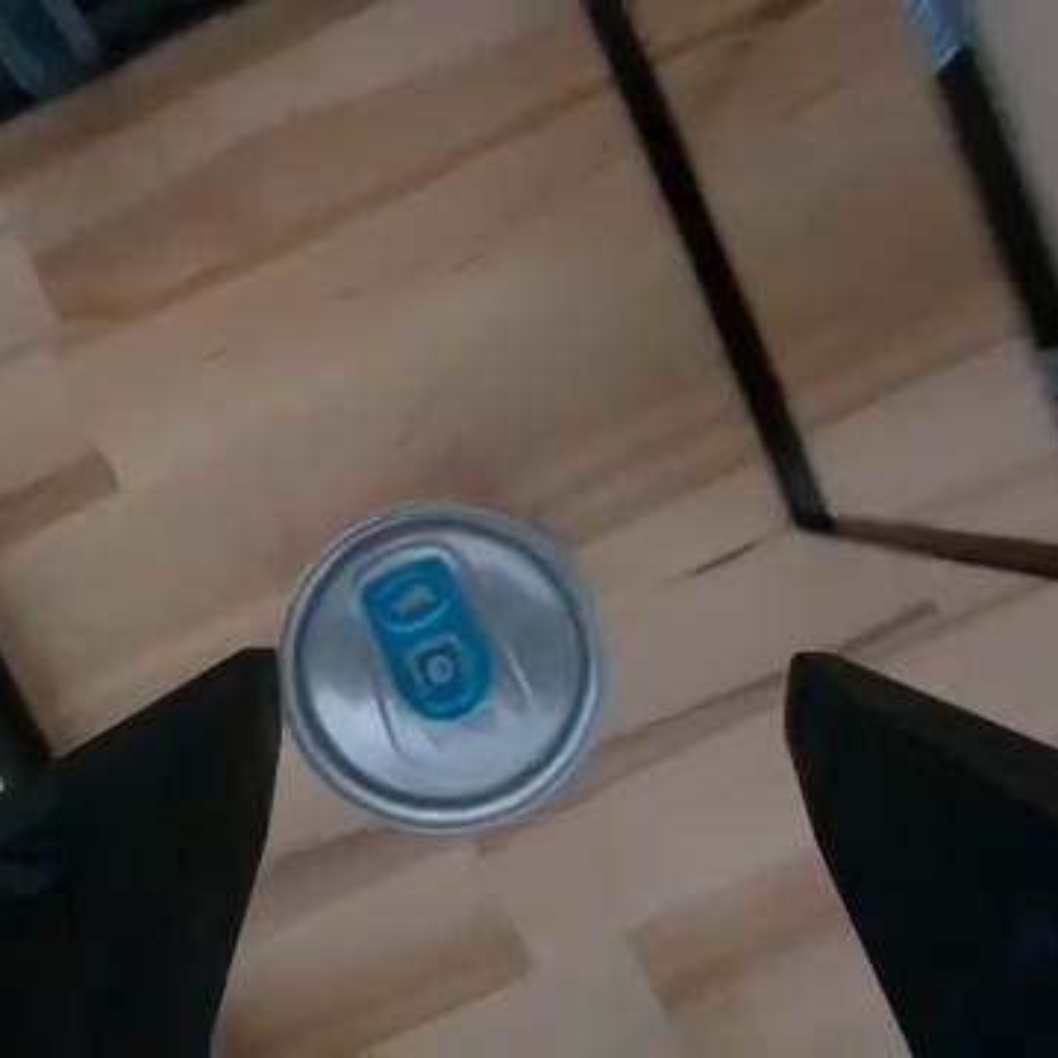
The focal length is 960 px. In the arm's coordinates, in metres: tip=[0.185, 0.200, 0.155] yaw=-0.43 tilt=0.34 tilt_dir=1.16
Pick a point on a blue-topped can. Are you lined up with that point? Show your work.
Blue-topped can: at (439, 668)
Where the gripper would land: (535, 659)
Gap right in the image ≈ -0.015 m
Gap up in the image ≈ -0.001 m
Image right, in the arm's axes = (cos(yaw), sin(yaw)) = (cos(-0.43), sin(-0.43)) = (0.909, -0.417)
Image up, in the arm's axes = (-sin(yaw), cos(yaw)) = (0.417, 0.909)
Move = gap right × image right + gap up × image up = -0.015 × (0.909, -0.417) + (-0.001) × (0.417, 0.909) = (-0.014, 0.005) m
Goal = tip + move = (0.185, 0.200) + (-0.014, 0.005) = (0.171, 0.205) m
Length of the move = √((-0.014)² + 0.005²) = 0.015 m
Lined up (within 0.02 m)? 0.015 < 0.02, so yes
